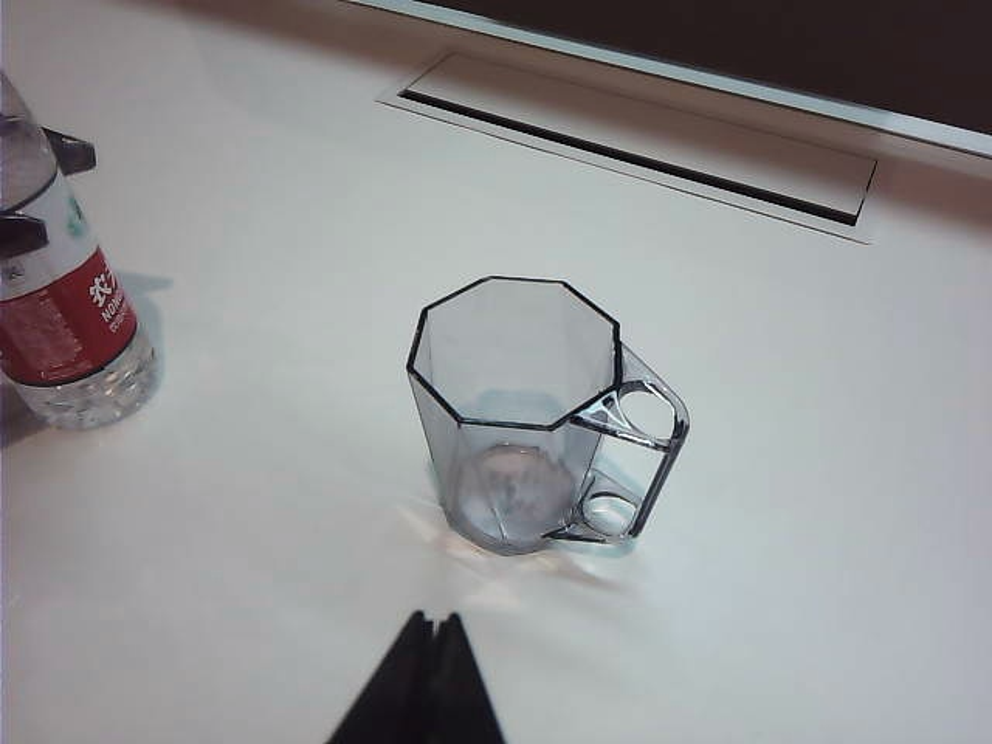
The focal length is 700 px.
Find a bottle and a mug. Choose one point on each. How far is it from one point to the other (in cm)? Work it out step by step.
Bottle: at (62, 310), depth ≈ 30.4 cm
Mug: at (512, 402), depth ≈ 32.3 cm
Gap in the image plane ≈ 19.7 cm
Depth gap = 32.3 - 30.4 = 1.9 cm
Straight-line distance = √(gap in the image plane² + depth gap²) = √(19.7² + 1.9²) = 19.8 cm
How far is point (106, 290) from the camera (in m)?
0.320
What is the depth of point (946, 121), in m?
0.534
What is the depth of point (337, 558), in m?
0.309
